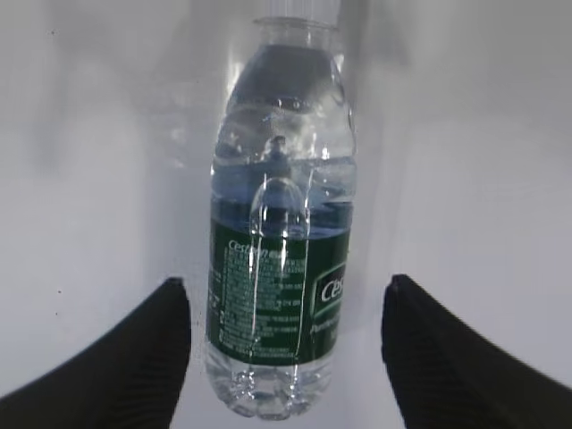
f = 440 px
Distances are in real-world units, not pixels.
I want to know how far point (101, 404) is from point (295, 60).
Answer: 127 mm
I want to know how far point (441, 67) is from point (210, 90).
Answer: 105 mm
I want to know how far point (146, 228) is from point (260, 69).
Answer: 109 mm
